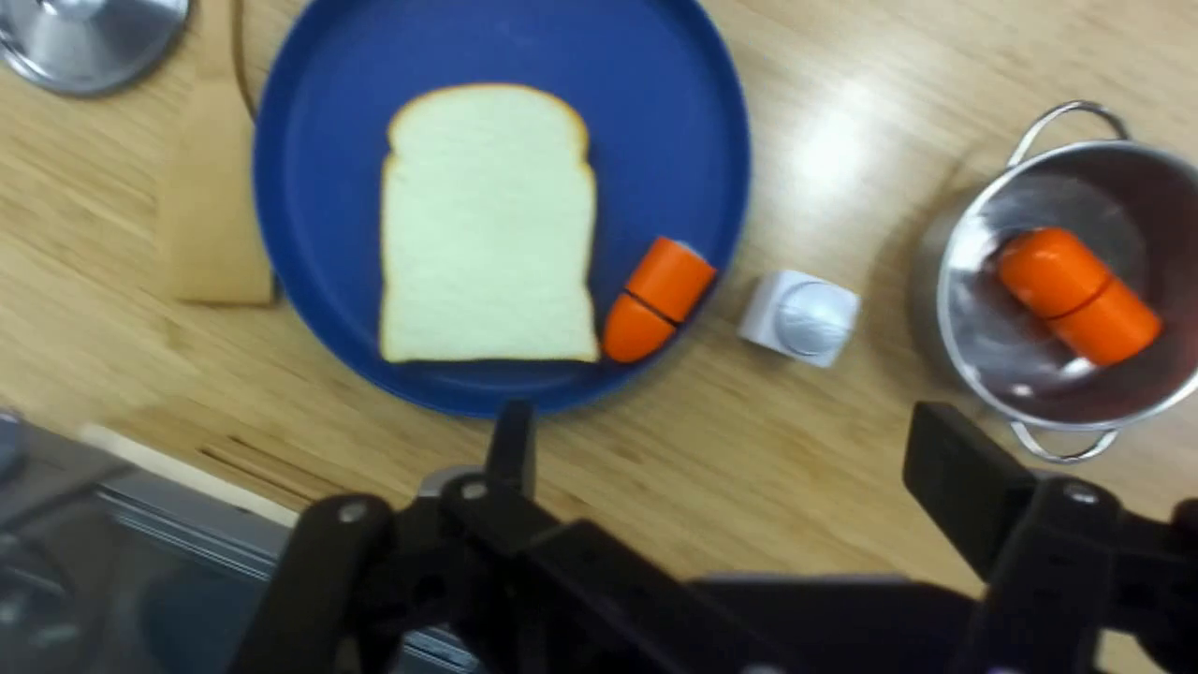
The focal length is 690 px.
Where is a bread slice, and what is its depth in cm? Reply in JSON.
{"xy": [489, 225], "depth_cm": 33.4}
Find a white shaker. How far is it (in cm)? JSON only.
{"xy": [805, 318], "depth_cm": 28.9}
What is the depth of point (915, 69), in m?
0.333
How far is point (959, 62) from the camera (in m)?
0.331
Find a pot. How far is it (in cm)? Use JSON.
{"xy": [1146, 202], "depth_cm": 30.6}
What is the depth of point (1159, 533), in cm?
11.3
